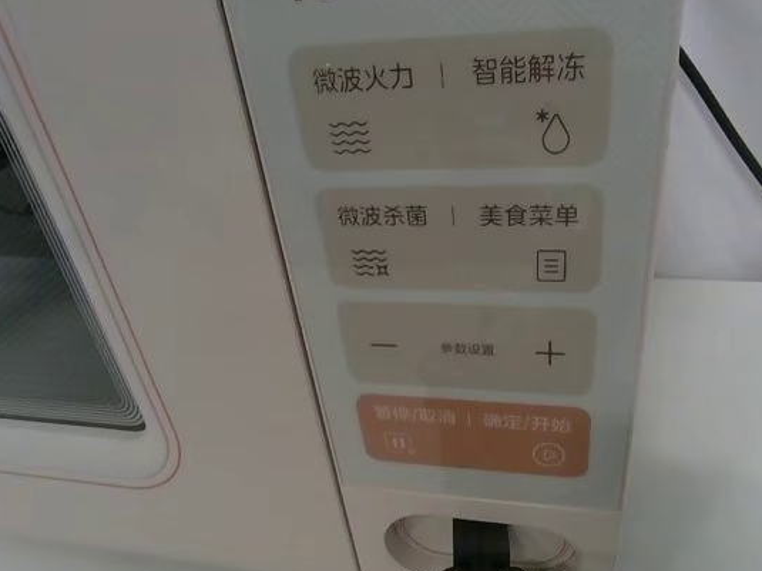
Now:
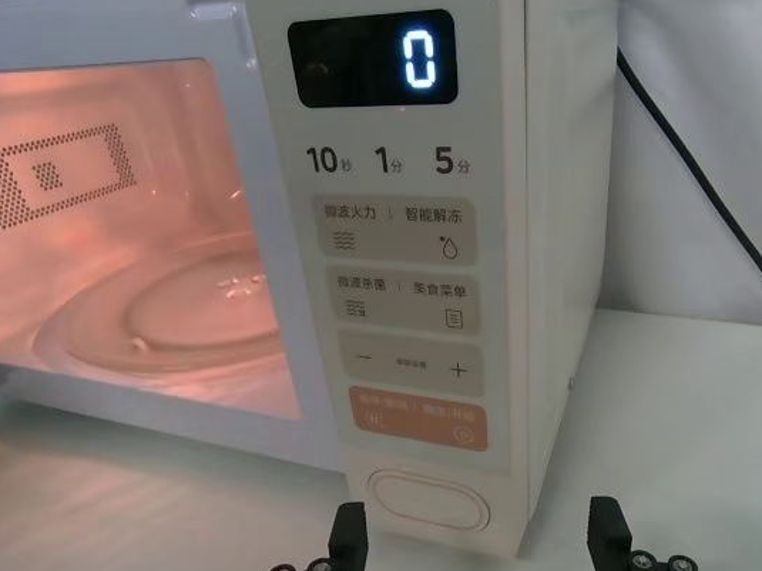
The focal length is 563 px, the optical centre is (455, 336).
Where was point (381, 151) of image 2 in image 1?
out of view
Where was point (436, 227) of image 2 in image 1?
[532, 93]
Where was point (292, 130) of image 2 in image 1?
out of view
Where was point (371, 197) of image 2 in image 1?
[405, 44]
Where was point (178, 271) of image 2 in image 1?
hidden
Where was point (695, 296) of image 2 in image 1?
[707, 255]
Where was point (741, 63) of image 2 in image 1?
out of view
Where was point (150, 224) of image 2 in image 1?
hidden
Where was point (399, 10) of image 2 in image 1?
out of view
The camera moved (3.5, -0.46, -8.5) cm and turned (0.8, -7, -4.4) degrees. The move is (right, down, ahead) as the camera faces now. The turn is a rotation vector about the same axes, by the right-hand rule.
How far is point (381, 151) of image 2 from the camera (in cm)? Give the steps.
Match in image 1: out of view, so can't triangulate
Depth by eye: about 17.6 cm
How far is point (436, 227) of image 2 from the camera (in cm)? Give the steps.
Match in image 1: (532, 93)
Lens distortion: small
Without the rotation = (532, 93) rotated by (-0.8, 7, 4.4) degrees = (622, 105)
Shift in x = 622 - 436 = 186 px
Pixels from centre = 622 - 455 = 167 px
Depth = (focal length * move right - pixels from centre * move ahead) / shift = (563 * 3.5 - 167 * (-8.5)) / 186 = (1970.5 - (-1419.5)) / 186 = 3390 / 186 = 18.2 cm
